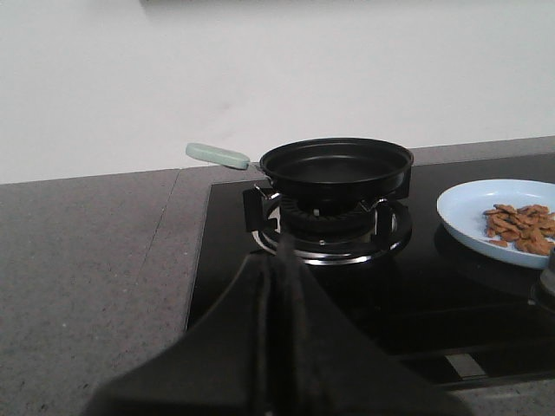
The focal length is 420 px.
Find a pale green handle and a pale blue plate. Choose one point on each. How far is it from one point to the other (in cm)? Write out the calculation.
Pale green handle: at (201, 152), depth ≈ 41.7 cm
Pale blue plate: at (463, 204), depth ≈ 51.7 cm
Offset across the image ≈ 30.4 cm
Depth offset = 51.7 - 41.7 = 10.0 cm
Straight-line distance = √(offset across the image² + depth offset²) = √(30.4² + 10.0²) = 32.0 cm
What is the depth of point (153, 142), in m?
0.72
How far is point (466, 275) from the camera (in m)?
0.40
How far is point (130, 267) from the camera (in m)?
0.46
